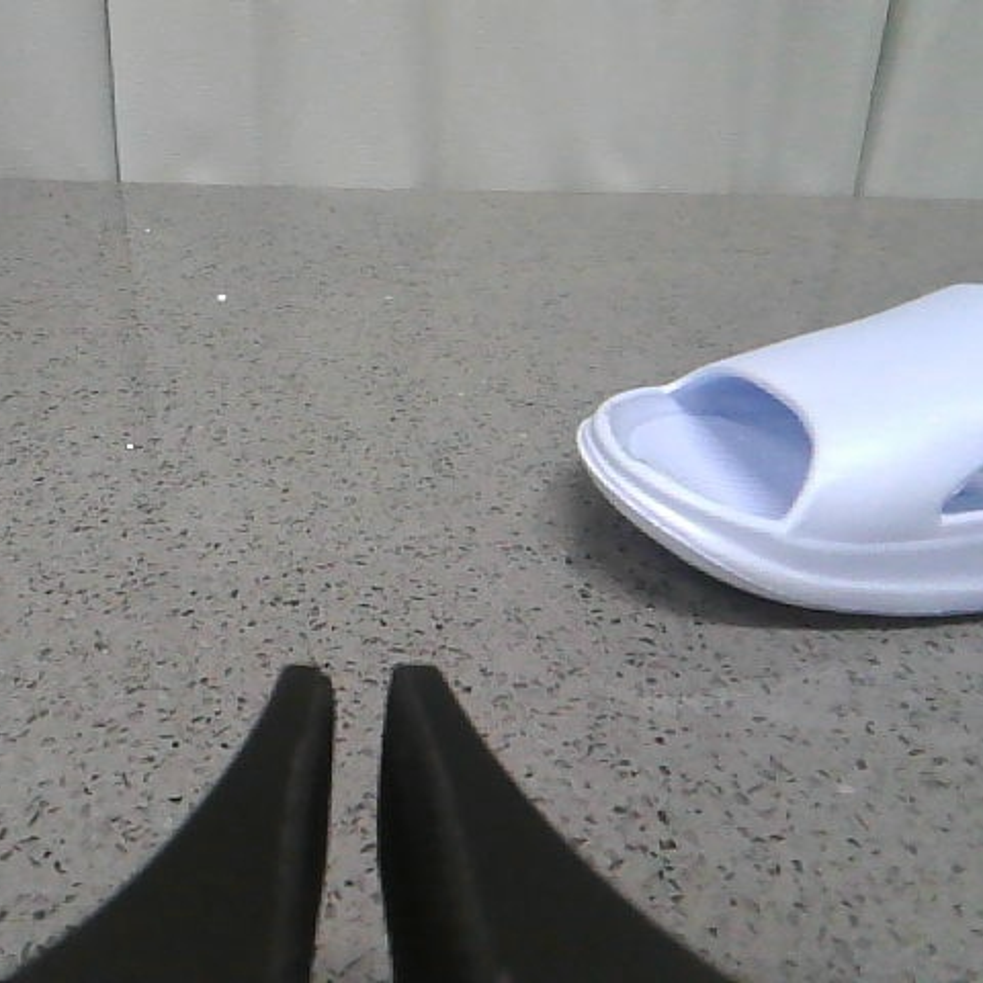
In the left-right direction, the slipper at pixel x=826, y=469 is displaced from the claw by 109mm to the right.
